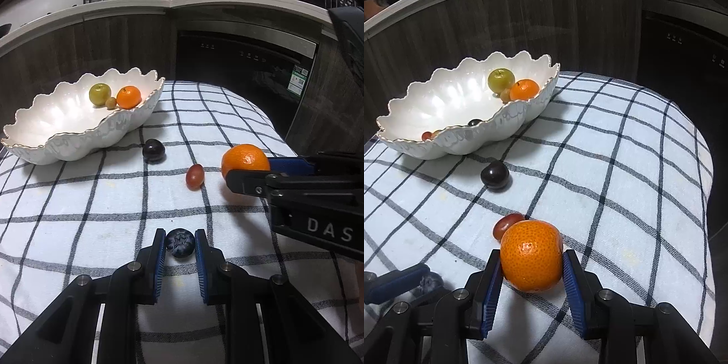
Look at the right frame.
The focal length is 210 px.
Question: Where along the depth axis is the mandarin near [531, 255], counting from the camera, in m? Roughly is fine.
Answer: About 0.10m.

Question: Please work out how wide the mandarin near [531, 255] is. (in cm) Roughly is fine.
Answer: About 3cm.

